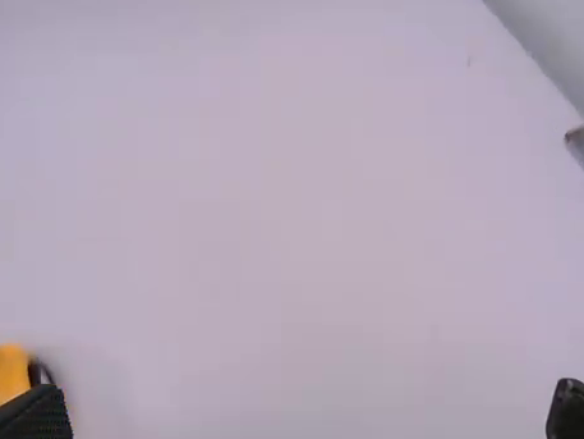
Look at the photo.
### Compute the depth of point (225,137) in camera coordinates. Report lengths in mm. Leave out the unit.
293

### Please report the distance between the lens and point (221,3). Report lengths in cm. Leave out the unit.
34.4

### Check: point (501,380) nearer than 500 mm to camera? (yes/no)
Yes

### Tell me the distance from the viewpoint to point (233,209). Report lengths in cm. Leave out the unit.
27.3

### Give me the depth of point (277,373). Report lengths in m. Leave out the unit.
0.236

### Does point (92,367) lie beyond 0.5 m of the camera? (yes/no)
No

